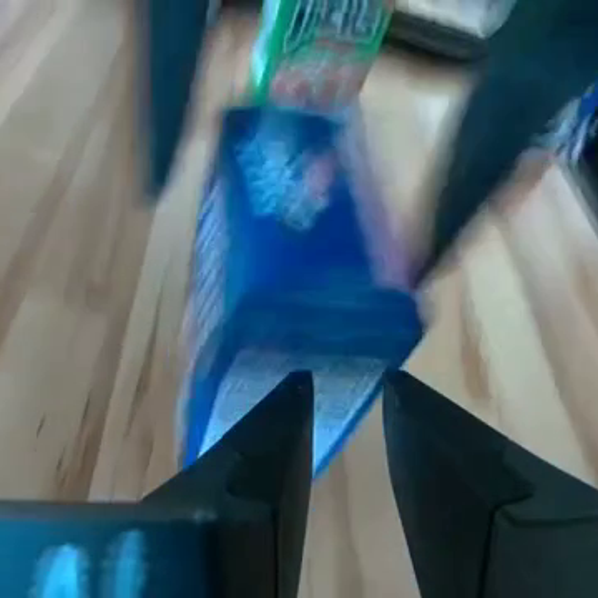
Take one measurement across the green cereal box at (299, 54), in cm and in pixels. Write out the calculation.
Real size ≈ 8.4 cm
Endpoints: (253, 54), (376, 54)
Size in the image = 376 - 253 = 123 px
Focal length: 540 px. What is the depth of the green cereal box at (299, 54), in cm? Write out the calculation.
Distance = focal length * real size / size in the image = 540 * 8.4 / 123 = 36.9 cm
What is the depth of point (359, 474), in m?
0.220
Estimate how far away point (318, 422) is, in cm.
12.6
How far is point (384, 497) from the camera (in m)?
0.217
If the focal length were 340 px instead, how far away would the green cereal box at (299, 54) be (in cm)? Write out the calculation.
Distance = focal length * real size / size in the image = 340 * 8.4 / 123 = 23.2 cm
